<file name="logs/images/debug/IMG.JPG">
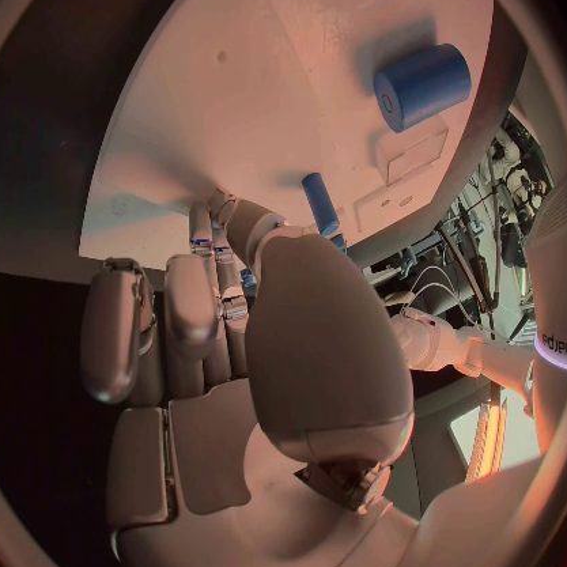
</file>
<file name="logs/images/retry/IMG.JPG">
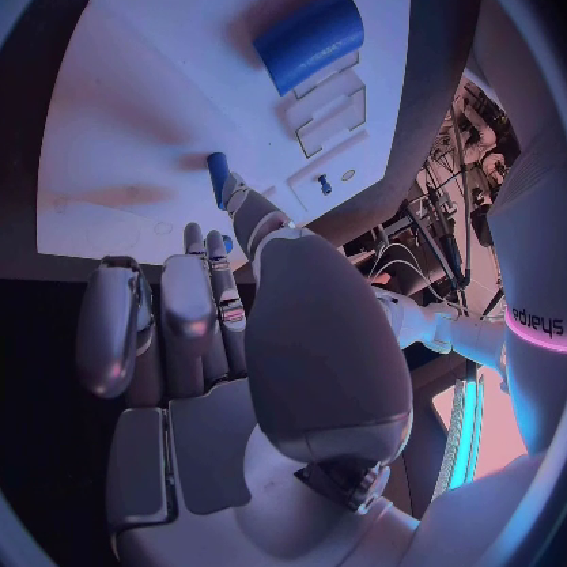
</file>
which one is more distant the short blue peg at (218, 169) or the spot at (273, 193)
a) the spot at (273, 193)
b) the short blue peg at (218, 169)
a)
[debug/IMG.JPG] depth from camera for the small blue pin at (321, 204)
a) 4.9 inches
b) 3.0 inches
a)
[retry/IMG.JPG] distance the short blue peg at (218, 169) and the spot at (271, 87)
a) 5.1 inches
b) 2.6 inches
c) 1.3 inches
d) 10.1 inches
b)
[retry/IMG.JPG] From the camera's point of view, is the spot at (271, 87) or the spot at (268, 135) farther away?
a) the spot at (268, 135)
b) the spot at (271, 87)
a)
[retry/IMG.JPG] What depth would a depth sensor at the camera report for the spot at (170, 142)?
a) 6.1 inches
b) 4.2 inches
b)
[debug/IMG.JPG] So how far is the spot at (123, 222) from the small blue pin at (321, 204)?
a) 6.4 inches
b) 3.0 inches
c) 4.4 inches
a)
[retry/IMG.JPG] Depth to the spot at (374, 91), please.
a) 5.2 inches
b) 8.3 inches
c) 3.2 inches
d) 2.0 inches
a)
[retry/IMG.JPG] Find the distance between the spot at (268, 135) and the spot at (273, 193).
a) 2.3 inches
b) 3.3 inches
b)
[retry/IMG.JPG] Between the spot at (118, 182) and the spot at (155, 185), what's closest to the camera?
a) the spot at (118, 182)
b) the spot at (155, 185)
a)
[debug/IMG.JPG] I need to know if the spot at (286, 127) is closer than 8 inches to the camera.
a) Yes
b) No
a)
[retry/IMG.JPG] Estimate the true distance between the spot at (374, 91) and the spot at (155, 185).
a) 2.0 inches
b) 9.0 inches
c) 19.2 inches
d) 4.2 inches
b)
